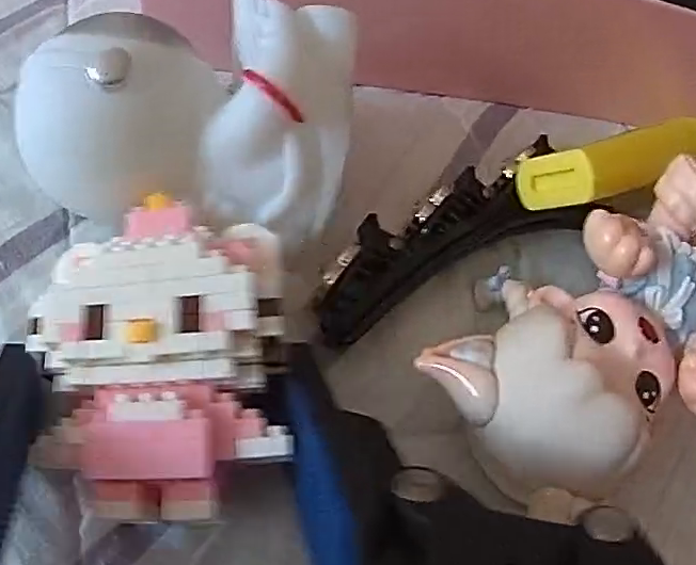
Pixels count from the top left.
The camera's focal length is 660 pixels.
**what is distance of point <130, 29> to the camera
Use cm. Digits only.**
11.2

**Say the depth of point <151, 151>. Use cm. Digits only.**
11.4

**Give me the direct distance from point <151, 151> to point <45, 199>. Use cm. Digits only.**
3.7

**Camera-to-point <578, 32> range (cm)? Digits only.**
17.2

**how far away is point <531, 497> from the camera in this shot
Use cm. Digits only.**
11.5

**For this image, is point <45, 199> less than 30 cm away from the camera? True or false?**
true

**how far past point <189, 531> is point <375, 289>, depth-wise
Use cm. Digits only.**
2.7

